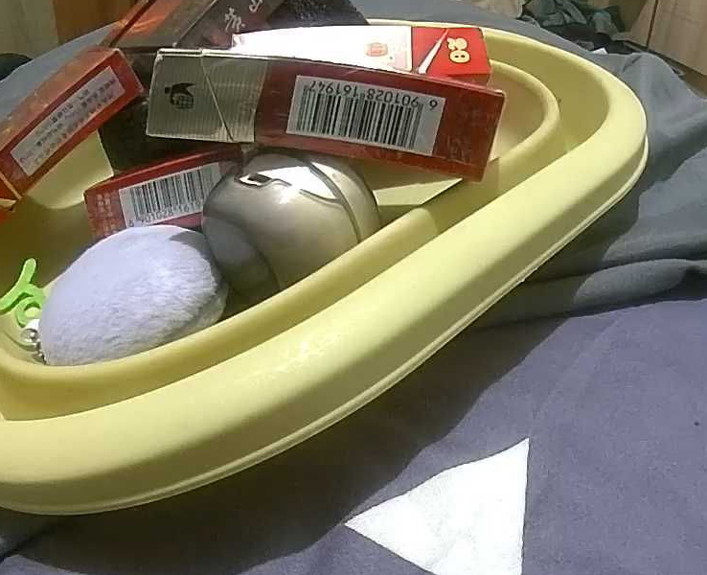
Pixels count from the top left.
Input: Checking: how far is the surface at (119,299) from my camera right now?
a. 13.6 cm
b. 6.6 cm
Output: a
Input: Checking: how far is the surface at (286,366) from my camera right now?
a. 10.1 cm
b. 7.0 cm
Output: a
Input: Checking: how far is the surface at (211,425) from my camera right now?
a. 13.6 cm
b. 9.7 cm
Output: b
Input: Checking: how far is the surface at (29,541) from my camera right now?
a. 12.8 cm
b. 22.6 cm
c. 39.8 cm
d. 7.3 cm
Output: a
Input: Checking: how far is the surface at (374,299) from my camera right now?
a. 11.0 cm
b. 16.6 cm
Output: a
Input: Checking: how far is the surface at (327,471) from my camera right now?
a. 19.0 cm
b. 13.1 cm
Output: b
